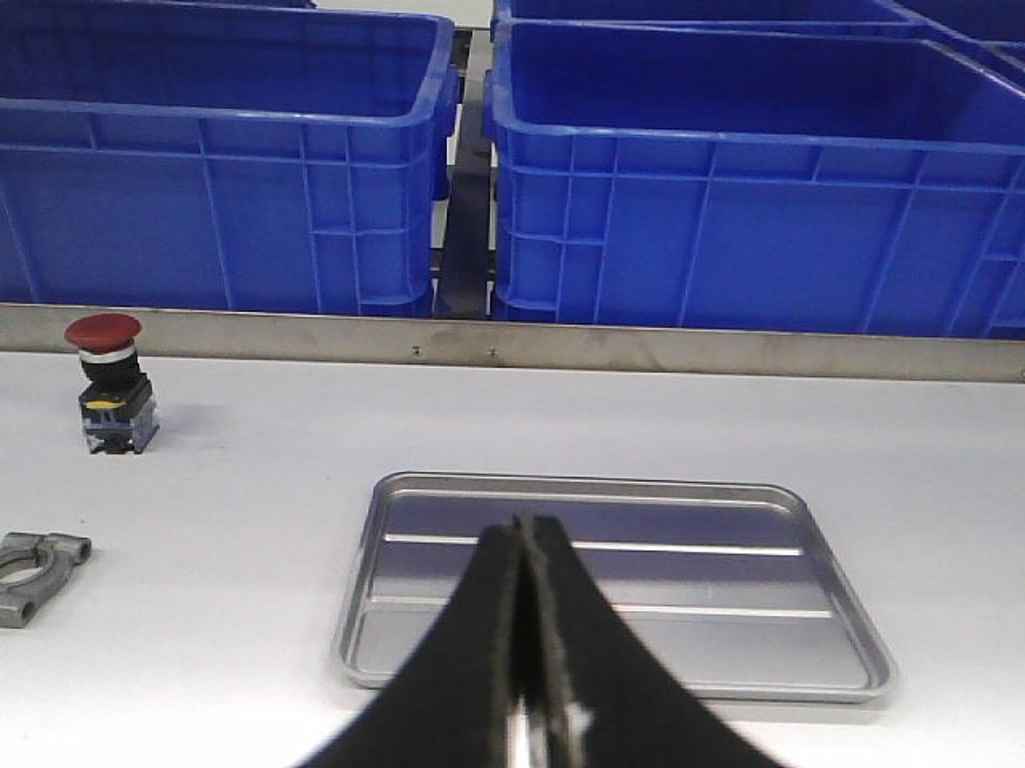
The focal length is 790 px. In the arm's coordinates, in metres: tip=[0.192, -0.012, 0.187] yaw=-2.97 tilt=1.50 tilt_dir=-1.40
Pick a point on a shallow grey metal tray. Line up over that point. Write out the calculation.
Shallow grey metal tray: at (724, 576)
Where the gripper would land: below the image
Error right in the image: about 0.103 m
Error up in the image: about 0.219 m
Image right, in the arm's axes = (cos(yaw), sin(yaw)) = (cos(-2.97), sin(-2.97)) = (-0.985, -0.171)
Image up, in the arm's axes = (-sin(yaw), cos(yaw)) = (0.171, -0.985)
Move = error right * image right + error up * image up = 0.103 * (-0.985, -0.171) + 0.219 * (0.171, -0.985) = (-0.064, -0.233) m
Target = tip + move = (0.192, -0.012) + (-0.064, -0.233) = (0.128, -0.245) m
Distance to move = sqrt((-0.064)^2 + (-0.233)^2) = 0.242 m
Already lined up (within 0.02 m)? 0.242 >= 0.02, so no
